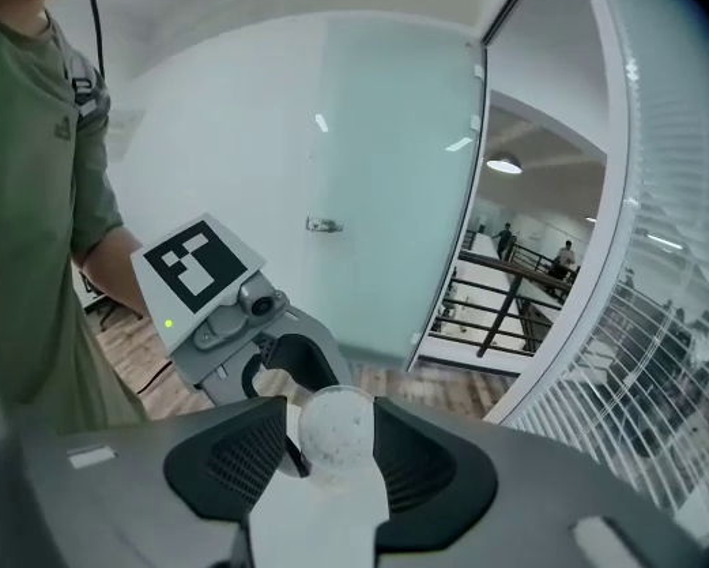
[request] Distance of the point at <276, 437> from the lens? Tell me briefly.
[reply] I'd say 0.077 meters.
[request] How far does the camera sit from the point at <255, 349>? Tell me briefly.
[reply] Somewhere near 0.137 meters.
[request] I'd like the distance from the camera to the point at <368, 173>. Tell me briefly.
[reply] The point at <368, 173> sits about 1.112 meters away.
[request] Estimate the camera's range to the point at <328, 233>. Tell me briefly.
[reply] About 1.249 meters.
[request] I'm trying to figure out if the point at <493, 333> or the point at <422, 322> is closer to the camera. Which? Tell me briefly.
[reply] The point at <422, 322> is nearer.
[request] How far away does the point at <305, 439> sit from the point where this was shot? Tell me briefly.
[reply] Roughly 0.101 meters.
